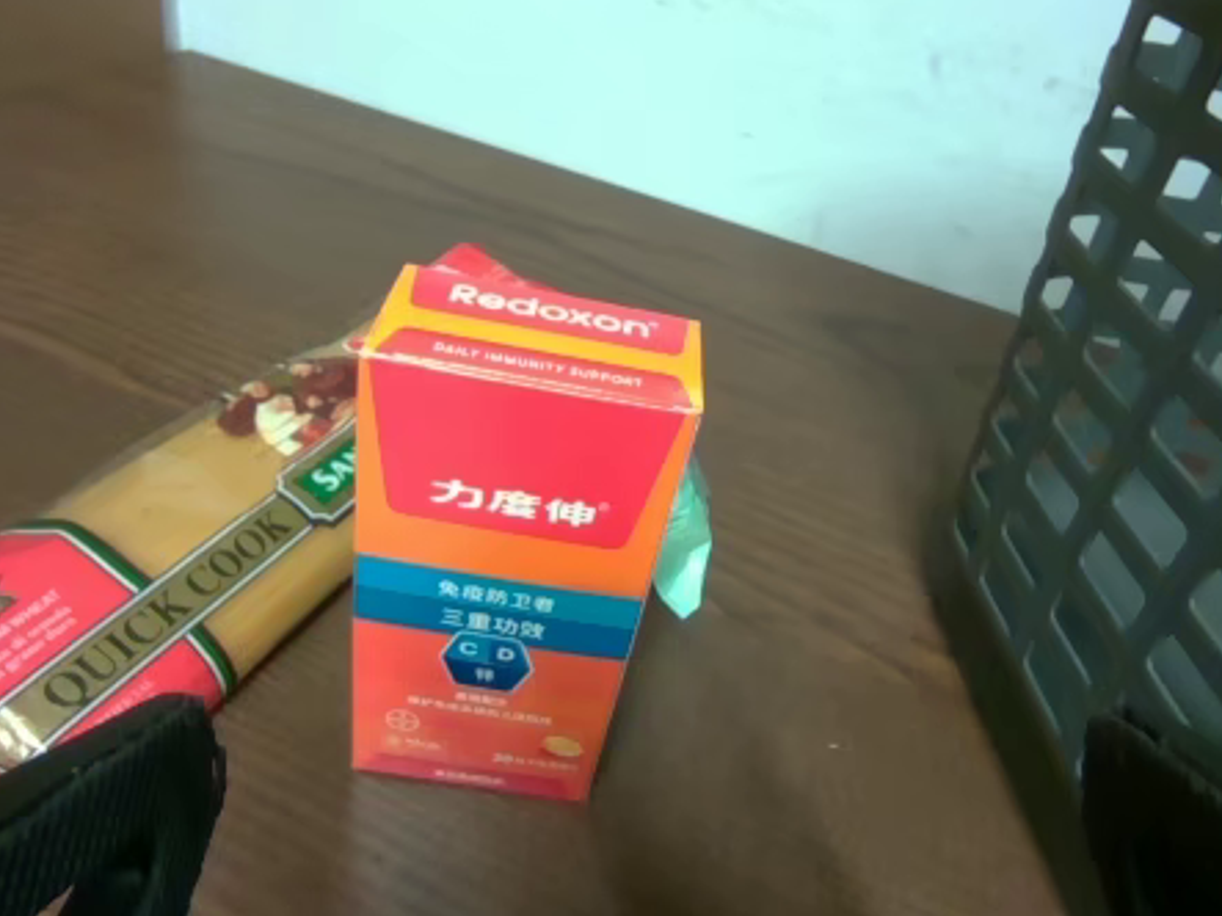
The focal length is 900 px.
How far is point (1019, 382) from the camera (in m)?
0.31
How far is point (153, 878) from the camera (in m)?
0.08
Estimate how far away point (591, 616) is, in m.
0.21
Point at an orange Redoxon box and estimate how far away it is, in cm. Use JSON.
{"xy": [525, 384], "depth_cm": 17.5}
